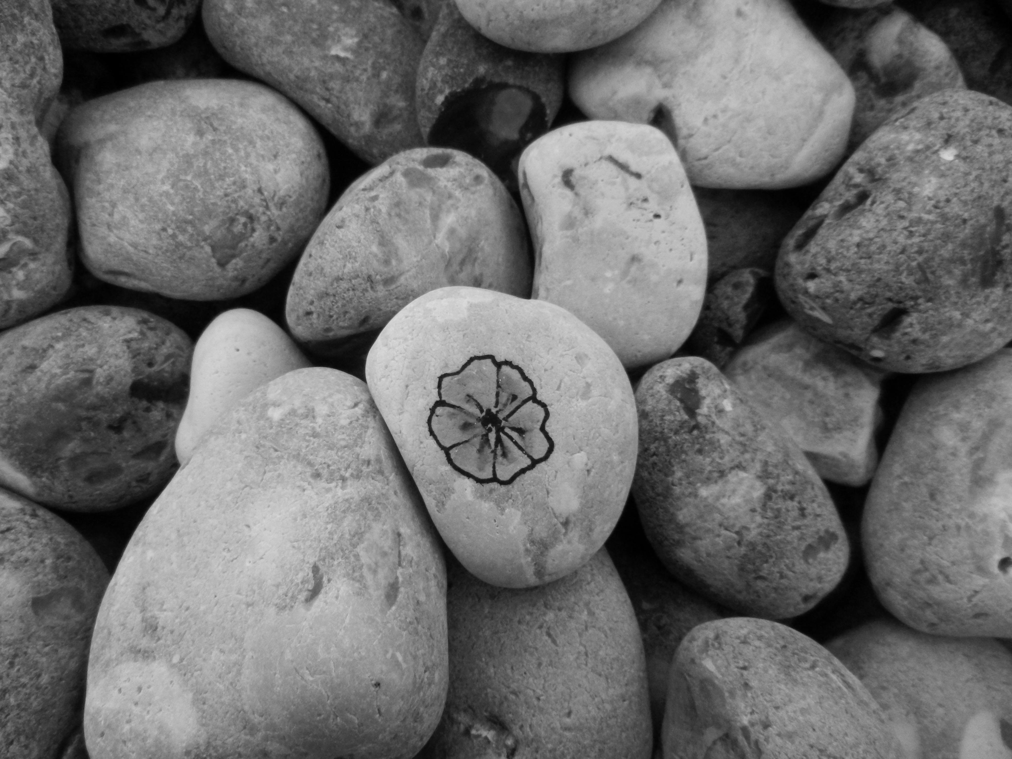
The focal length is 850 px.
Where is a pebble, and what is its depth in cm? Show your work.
Pixel: (507, 429)
Edge pixels: (432, 292), (580, 565)
Span in pixels = sqrt((580 - 432)^2 + (565 - 292)^2) = 311 px
Actual span ≈ 6.3 cm
Distance = focal length * actual span / span in pixels = 850 * 6.3 / 311 = 17.2 cm
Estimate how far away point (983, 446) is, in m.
0.195
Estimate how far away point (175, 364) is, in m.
0.206
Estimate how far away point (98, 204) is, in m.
0.203
